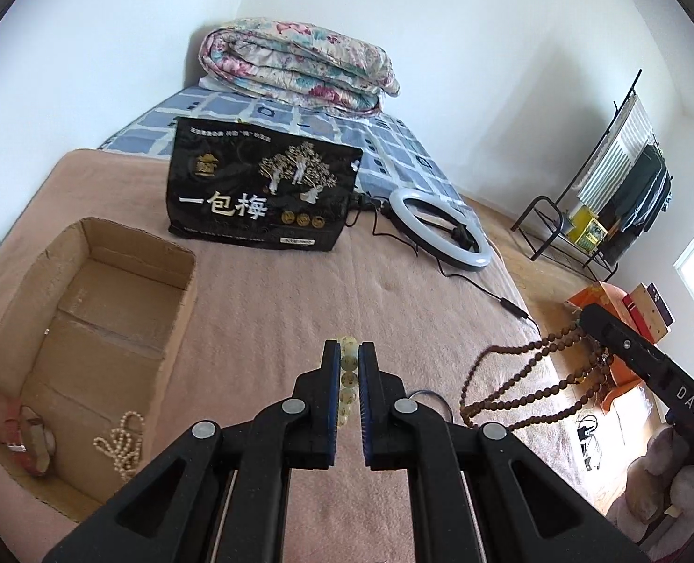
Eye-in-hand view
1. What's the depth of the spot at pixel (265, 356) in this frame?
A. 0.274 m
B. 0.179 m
A
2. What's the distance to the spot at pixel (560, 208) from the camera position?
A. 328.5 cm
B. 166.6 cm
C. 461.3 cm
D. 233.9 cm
B
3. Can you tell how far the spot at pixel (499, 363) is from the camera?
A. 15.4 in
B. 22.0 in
A
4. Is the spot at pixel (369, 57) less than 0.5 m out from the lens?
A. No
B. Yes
A
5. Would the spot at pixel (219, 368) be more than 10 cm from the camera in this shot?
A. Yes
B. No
A
